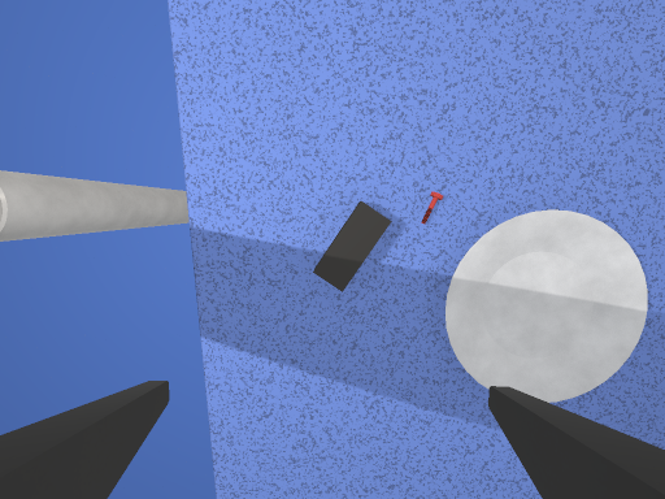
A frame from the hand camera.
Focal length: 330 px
Along the viewing direction, how far away is the block seen at (351, 246)?
(a) 369 mm
(b) 716 mm
(c) 98 mm
(d) 190 mm
a
Depth comparison between the bolt seen at (431, 205) and the point at (127, 295): which is farther?
(a) the point at (127, 295)
(b) the bolt seen at (431, 205)
a
How far from the camera would you say the plate seen at (547, 304) is?
(a) 574 mm
(b) 402 mm
b
Of the two, the point at (1, 216) and the point at (96, 239), which is closest to the camera?
(a) the point at (96, 239)
(b) the point at (1, 216)
b
Please report the distance between the lens and the point at (83, 37).
(a) 787 mm
(b) 1171 mm
b
please estimate depth for the point at (627, 113)
(a) 639 mm
(b) 222 mm
(c) 376 mm
c
How far is it from the plate seen at (547, 304) over to the point at (96, 239)?
(a) 915 mm
(b) 367 mm
(c) 579 mm
(d) 1445 mm
d
